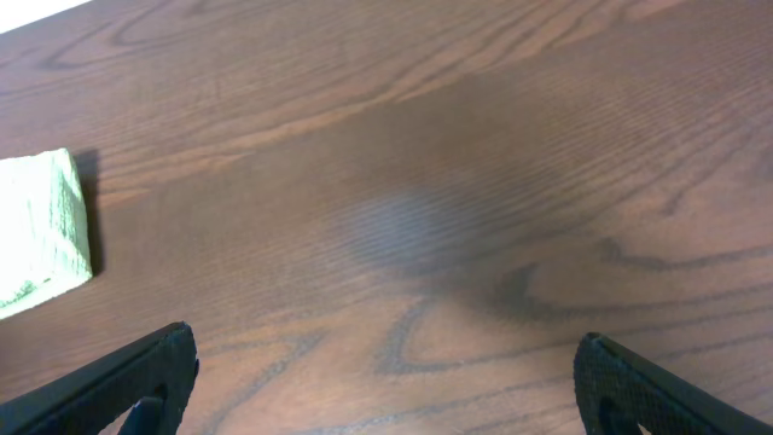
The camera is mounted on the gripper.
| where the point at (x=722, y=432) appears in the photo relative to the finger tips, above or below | below |
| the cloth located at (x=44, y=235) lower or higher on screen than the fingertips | higher |
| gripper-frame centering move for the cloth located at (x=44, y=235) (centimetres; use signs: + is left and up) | +28, -8 |
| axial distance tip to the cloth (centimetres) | 21 |
